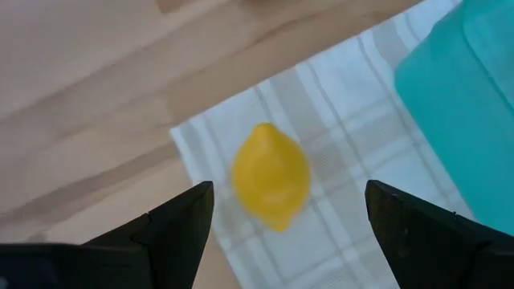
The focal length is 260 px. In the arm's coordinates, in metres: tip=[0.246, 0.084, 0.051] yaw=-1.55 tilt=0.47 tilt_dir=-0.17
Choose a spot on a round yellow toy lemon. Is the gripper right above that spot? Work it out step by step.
Round yellow toy lemon: at (270, 169)
Going straight down, the gripper lands at: (276, 190)
Error right in the image: about -0.003 m
Error up in the image: about 0.010 m
Image right, in the arm's axes = (cos(yaw), sin(yaw)) = (cos(-1.55), sin(-1.55)) = (0.021, -1.000)
Image up, in the arm's axes = (-sin(yaw), cos(yaw)) = (1.000, 0.021)
Move = error right * image right + error up * image up = -0.003 * (0.021, -1.000) + 0.010 * (1.000, 0.021) = (0.010, 0.003) m
New position = tip + move = (0.246, 0.084) + (0.010, 0.003) = (0.256, 0.087) m
Distance to move = sqrt(0.010^2 + 0.003^2) = 0.010 m
Lined up (within 0.02 m)? 0.010 < 0.02, so yes
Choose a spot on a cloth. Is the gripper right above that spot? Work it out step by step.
Cloth: at (331, 103)
Going straight down, the gripper lands at: (276, 190)
Error right in the image: about 0.043 m
Error up in the image: about 0.055 m
Image right, in the arm's axes = (cos(yaw), sin(yaw)) = (cos(-1.55), sin(-1.55)) = (0.021, -1.000)
Image up, in the arm's axes = (-sin(yaw), cos(yaw)) = (1.000, 0.021)
Move = error right * image right + error up * image up = 0.043 * (0.021, -1.000) + 0.055 * (1.000, 0.021) = (0.056, -0.042) m
New position = tip + move = (0.246, 0.084) + (0.056, -0.042) = (0.302, 0.042) m
Distance to move = sqrt(0.056^2 + (-0.042)^2) = 0.070 m
Lined up (within 0.02 m)? 0.070 >= 0.02, so no
